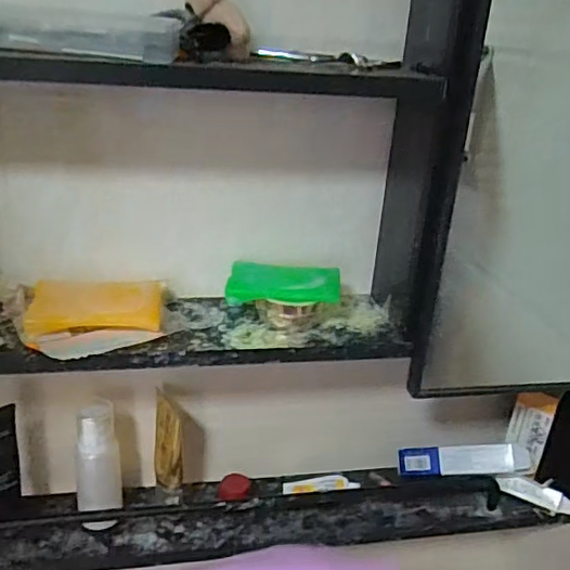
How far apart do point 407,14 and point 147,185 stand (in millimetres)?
282

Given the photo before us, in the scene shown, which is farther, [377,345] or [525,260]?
[525,260]

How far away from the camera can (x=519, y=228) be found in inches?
31.99

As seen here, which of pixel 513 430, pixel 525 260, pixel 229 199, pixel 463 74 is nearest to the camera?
pixel 463 74

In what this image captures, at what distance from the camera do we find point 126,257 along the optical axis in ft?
1.946

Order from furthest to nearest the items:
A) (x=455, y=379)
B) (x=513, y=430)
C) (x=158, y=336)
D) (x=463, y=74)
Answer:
(x=455, y=379) > (x=513, y=430) > (x=158, y=336) > (x=463, y=74)

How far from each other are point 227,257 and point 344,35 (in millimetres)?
234

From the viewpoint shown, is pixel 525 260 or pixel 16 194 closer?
pixel 16 194

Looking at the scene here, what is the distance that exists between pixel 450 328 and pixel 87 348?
0.620 meters

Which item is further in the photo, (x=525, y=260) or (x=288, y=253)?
(x=525, y=260)

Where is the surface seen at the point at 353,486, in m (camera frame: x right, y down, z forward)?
(0.079, 0.231, 0.703)

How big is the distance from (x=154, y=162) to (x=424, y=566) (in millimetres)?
742

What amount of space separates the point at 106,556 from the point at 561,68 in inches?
29.16

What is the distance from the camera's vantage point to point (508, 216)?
0.839m

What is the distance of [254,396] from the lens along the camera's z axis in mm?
701

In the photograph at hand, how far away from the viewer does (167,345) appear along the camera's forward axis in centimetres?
52.9

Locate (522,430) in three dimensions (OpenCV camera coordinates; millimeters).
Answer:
(273, 167, 701)

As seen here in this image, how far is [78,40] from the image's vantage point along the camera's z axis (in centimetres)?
43.7

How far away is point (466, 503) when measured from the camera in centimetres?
69.8

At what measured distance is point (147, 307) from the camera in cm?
54.0

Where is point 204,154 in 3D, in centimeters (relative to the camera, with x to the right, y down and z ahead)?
(-7.6, -12.2, 57.2)

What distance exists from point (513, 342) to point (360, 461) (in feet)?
0.893

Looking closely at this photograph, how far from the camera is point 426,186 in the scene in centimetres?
51.2
